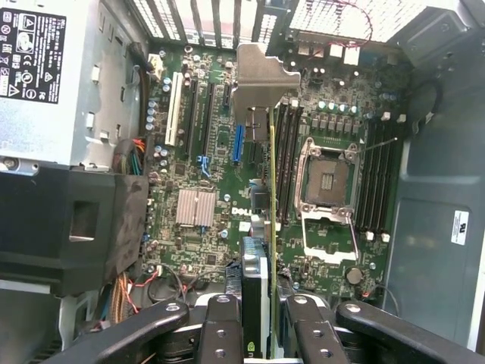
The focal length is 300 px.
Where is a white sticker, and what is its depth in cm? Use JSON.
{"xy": [460, 225], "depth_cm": 26.9}
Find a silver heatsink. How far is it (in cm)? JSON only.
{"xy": [195, 208], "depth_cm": 36.3}
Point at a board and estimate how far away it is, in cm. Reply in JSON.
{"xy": [197, 249], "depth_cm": 37.0}
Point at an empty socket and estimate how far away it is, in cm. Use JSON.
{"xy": [328, 182], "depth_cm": 37.2}
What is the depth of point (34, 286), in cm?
23.1
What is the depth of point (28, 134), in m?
0.217
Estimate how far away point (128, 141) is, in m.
0.307
